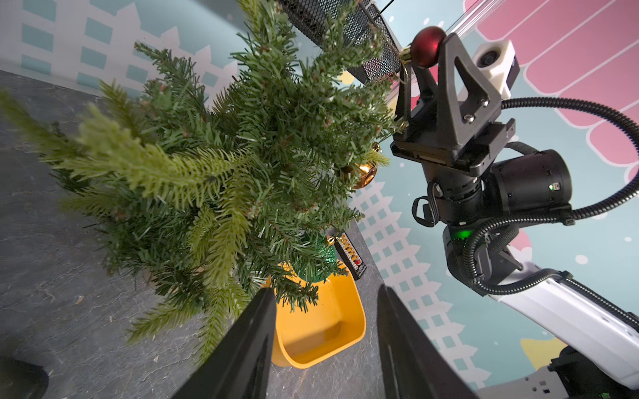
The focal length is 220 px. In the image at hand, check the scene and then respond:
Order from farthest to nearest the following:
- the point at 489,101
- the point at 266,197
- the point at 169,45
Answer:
the point at 169,45 → the point at 489,101 → the point at 266,197

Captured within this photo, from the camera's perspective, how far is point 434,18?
64.0 cm

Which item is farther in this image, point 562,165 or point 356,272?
point 356,272

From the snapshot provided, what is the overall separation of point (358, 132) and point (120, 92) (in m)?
0.168

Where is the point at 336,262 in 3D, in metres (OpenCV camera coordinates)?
(0.017, 0.073, 0.253)

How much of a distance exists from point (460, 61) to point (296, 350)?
1.554 feet

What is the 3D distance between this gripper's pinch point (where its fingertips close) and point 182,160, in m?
0.097

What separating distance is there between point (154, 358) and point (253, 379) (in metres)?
0.301

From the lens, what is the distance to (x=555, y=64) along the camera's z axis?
569mm

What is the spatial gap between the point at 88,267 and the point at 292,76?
0.337m

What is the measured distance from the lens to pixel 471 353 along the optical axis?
0.658 meters

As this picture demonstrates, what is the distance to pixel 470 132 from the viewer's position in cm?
19.2

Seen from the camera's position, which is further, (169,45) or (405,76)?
(169,45)

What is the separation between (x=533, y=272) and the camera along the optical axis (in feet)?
0.831

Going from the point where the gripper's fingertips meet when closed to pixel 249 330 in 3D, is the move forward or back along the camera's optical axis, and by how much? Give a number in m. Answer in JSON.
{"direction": "back", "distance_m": 0.020}

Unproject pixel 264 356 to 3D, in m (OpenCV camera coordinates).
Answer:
(-0.023, 0.061, 0.089)

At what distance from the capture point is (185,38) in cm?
41.8

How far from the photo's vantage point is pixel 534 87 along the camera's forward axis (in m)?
0.591

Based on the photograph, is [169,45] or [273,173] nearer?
[273,173]

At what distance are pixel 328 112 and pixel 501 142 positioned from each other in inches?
6.49

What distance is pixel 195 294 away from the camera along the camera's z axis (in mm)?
161

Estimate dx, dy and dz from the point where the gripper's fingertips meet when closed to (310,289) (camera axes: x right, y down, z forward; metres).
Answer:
(-0.011, 0.033, 0.112)

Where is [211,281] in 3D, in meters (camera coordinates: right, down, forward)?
(-0.059, 0.044, 0.119)

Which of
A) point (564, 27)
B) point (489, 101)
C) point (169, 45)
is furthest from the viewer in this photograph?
point (564, 27)

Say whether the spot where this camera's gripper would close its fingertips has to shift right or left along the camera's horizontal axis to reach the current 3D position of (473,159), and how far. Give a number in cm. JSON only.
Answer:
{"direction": "right", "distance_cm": 13.5}

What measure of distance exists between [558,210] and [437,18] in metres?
0.657

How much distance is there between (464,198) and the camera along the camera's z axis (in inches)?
9.69
